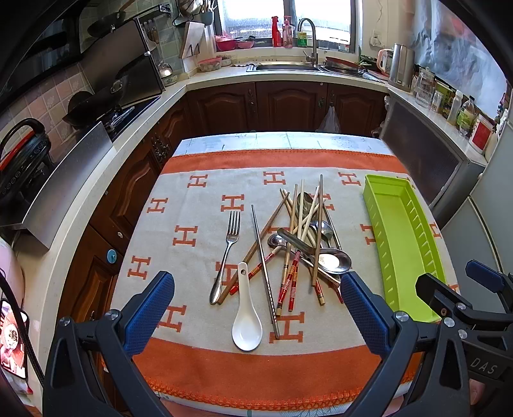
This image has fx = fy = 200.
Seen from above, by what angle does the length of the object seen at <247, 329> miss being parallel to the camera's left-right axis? around 89 deg
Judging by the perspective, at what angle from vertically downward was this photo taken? around 41 deg
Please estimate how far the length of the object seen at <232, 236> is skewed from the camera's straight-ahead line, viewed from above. around 12 deg
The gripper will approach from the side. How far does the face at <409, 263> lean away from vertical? around 90 deg
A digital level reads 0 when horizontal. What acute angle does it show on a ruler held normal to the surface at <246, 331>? around 80 deg
